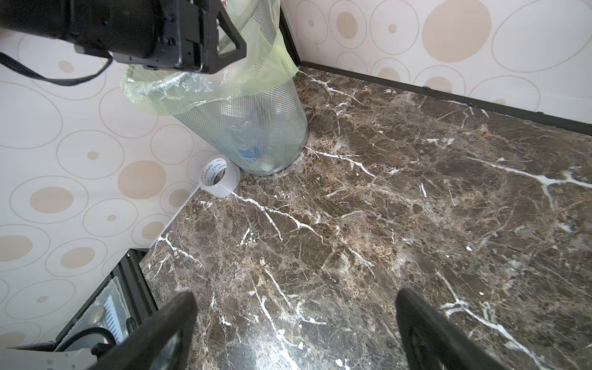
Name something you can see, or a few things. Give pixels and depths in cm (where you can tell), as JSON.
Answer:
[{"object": "bin", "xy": [256, 128], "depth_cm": 37.9}, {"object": "clear tape roll", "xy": [219, 179]}]

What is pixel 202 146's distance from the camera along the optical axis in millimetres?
609

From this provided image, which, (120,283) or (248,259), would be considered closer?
(248,259)

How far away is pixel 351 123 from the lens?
48.6 centimetres

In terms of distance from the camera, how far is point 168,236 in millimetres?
551

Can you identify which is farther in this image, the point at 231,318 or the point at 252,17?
the point at 231,318

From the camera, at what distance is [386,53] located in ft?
1.578

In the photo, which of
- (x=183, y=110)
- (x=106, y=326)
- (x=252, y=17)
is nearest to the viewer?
(x=252, y=17)

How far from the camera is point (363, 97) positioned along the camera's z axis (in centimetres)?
50.3

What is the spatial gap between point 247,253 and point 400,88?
487 mm

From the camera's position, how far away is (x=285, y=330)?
1.164 ft

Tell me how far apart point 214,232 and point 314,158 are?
0.956ft

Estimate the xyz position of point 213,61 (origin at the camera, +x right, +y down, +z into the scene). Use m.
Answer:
(-0.077, -0.106, 0.193)

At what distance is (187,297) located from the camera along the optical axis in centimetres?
9.1

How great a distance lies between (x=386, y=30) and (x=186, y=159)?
1.902 feet

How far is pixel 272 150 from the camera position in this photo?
443mm

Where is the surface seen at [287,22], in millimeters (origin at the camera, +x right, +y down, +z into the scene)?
(-25, -437, 599)

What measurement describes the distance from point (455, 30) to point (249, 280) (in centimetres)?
57.7
